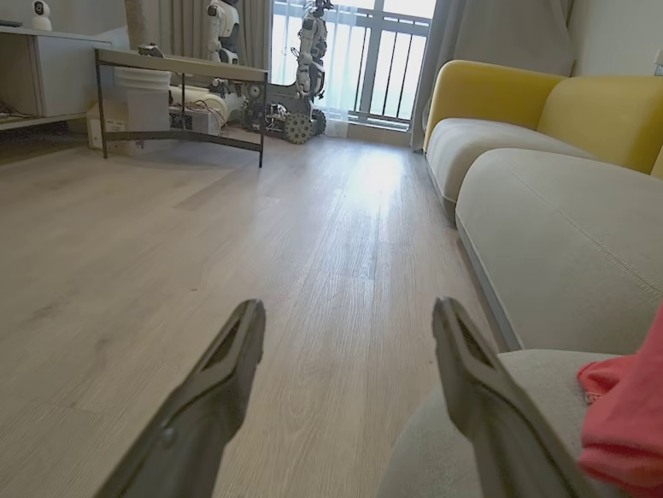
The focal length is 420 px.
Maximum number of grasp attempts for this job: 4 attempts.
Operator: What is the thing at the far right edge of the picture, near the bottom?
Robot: It is a piece of pinkish-red fabric, probably a garment.
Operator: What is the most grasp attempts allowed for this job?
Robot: At most 4 attempts are allowed.
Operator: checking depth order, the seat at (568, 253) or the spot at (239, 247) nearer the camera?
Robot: the seat at (568, 253)
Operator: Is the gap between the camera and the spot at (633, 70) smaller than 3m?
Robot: yes
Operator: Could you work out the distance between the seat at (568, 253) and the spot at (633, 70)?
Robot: approx. 2.11m
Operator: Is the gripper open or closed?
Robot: It is open.
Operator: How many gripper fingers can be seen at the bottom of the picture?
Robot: Two.
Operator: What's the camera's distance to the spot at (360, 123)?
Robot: approx. 3.72m
